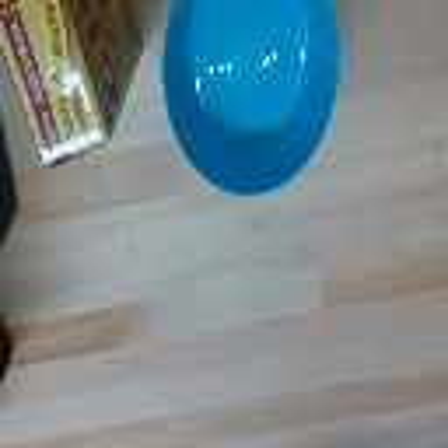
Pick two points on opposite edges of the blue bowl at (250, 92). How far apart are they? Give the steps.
Actual size: about 13.0 cm
Edges: (166, 98), (334, 98)
Size in the image = 334 - 166 = 168 px
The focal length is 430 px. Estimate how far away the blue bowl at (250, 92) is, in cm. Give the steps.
Depth = focal length * actual size / size in the image = 430 * 13.0 / 168 = 33.3 cm
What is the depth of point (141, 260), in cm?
40.7
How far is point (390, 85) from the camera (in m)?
0.350
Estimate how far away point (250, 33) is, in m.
0.346
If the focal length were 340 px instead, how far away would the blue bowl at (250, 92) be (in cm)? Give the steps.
Depth = focal length * actual size / size in the image = 340 * 13.0 / 168 = 26.3 cm
